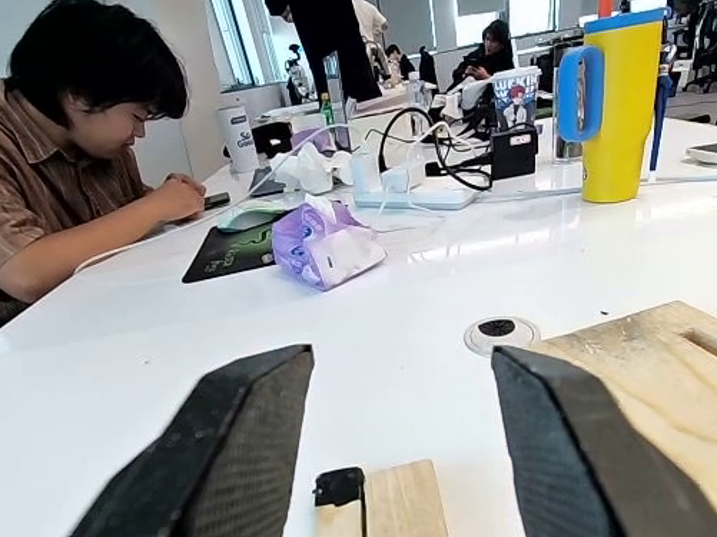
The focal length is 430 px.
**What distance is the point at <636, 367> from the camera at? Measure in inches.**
9.3

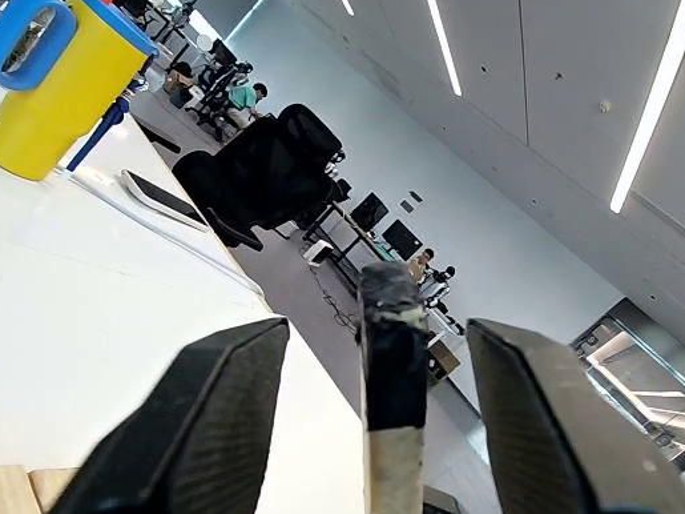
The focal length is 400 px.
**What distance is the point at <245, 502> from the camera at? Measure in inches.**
2.9

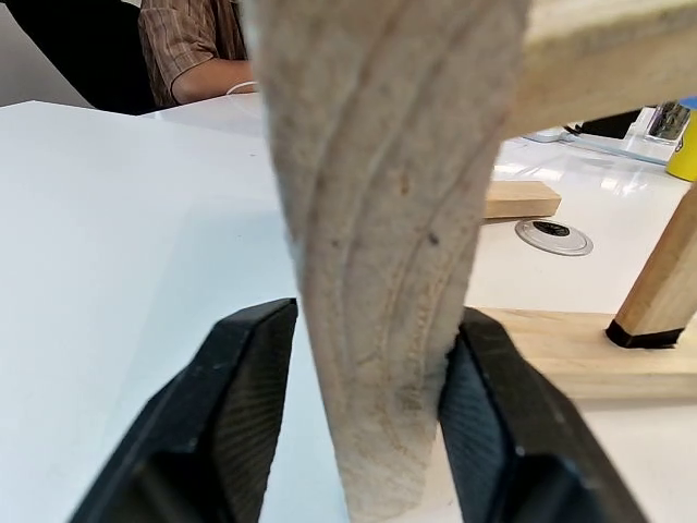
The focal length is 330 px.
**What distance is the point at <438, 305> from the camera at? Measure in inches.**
2.5

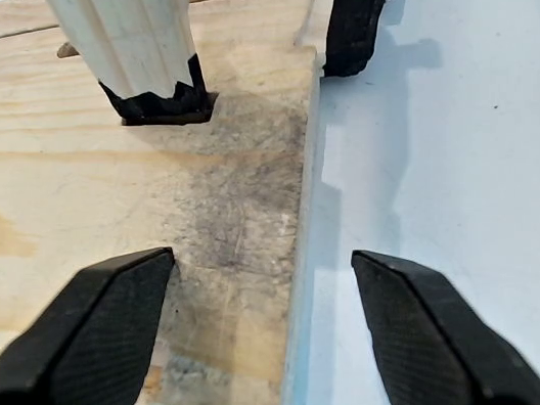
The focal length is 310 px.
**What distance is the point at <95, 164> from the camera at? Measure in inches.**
4.7

